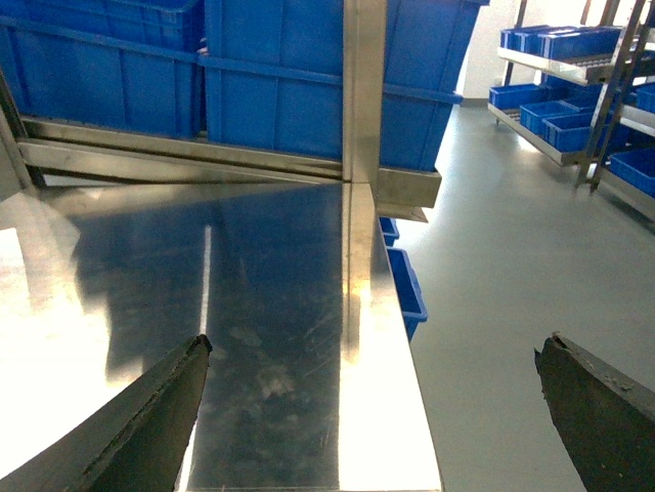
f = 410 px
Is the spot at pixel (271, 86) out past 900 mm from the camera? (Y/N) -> N.
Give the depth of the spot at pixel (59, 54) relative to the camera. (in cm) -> 75.5
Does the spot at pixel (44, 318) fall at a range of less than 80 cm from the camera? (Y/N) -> Y.
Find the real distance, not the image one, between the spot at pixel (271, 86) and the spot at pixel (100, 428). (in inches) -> 29.4
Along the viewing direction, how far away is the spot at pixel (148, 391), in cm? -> 8.0
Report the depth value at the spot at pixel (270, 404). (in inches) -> 12.7
